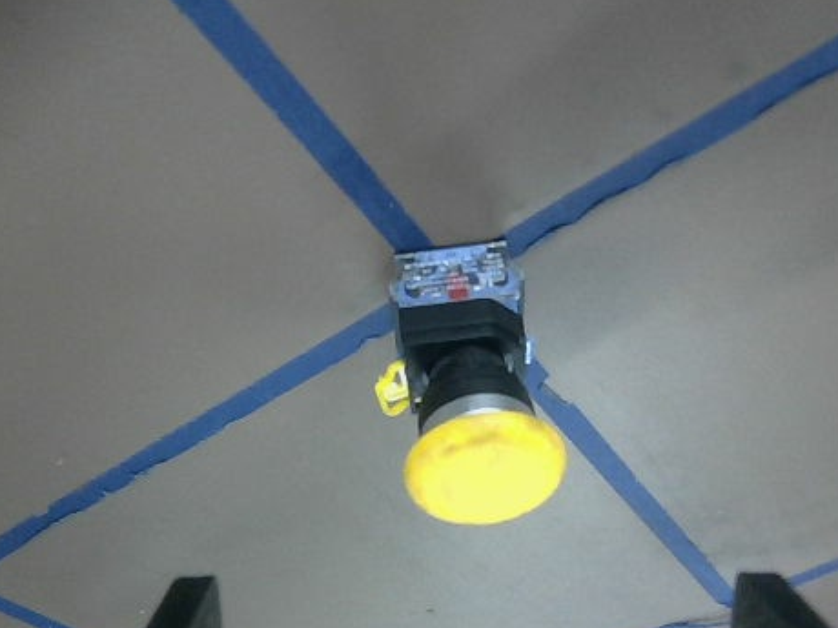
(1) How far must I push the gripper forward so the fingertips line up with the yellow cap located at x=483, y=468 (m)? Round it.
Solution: 0.04
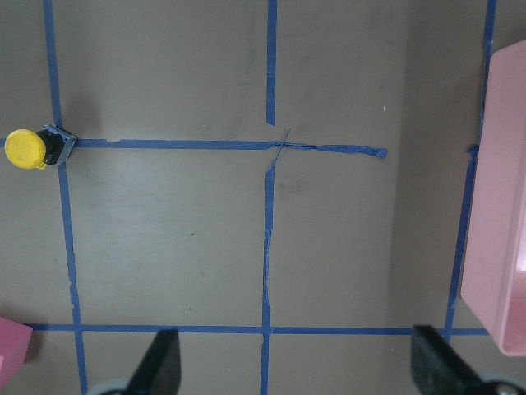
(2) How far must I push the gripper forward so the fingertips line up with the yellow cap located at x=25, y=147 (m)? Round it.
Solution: 0.21
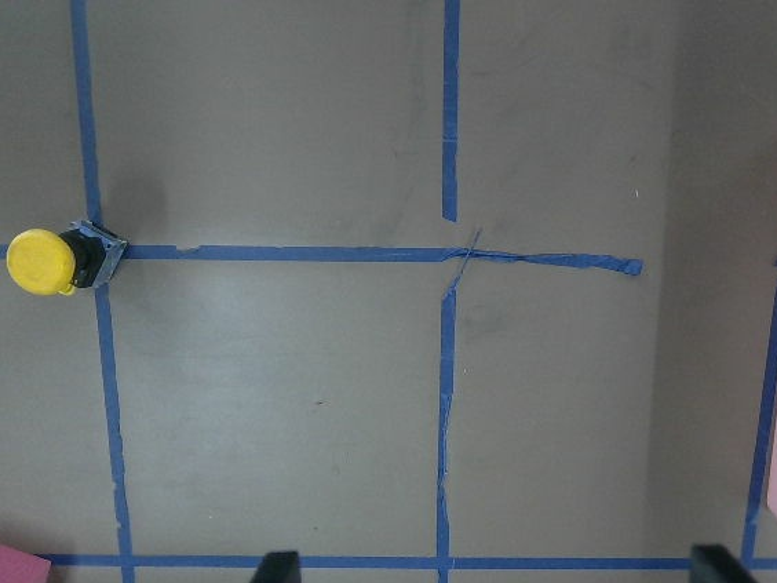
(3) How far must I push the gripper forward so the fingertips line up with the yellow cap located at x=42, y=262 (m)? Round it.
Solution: 0.21
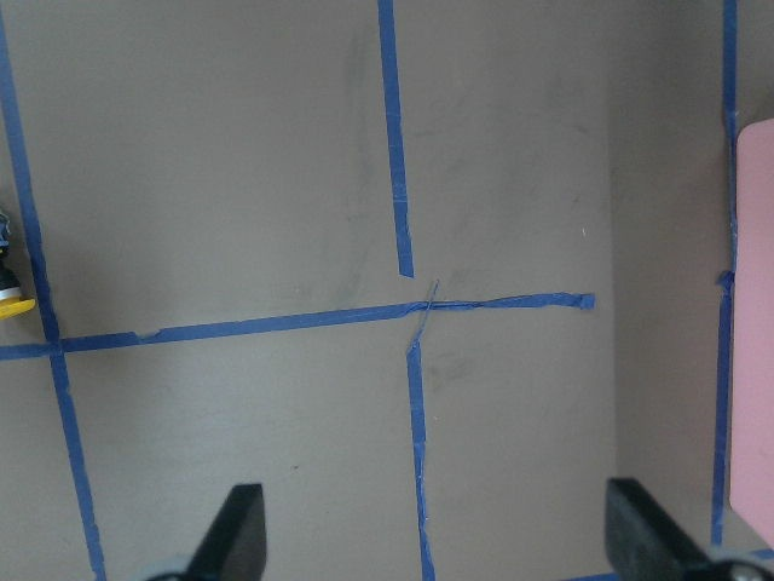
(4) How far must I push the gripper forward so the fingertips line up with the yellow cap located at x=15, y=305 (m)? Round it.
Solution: 0.19
